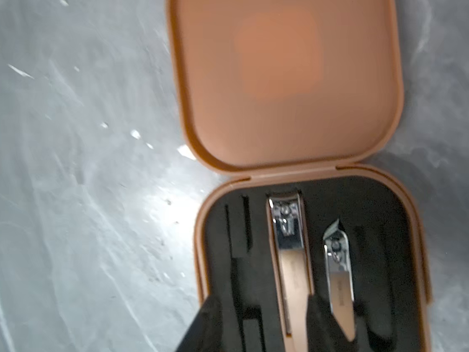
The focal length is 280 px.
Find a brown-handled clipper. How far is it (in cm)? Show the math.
Location: (286, 206)
Endpoints: (277, 286), (312, 282)
Size in the image = √((312 - 277)² + (286 - 282)²) = 35 px
Physical size ≈ 1.7 cm
Distance = focal length · physical size / size in the image = 280 · 1.7 / 35 = 13.6 cm
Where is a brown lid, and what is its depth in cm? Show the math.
Location: (283, 16)
Endpoints: (171, 47), (396, 24)
Size in the image = √((396 - 171)² + (47 - 24)²) = 226 px
Physical size ≈ 10.8 cm
Distance = focal length · physical size / size in the image = 280 · 10.8 / 226 = 13.4 cm
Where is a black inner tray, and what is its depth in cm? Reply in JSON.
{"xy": [356, 199], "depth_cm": 13.2}
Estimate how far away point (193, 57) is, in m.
0.14
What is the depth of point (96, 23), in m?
0.17
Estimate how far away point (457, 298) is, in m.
0.14
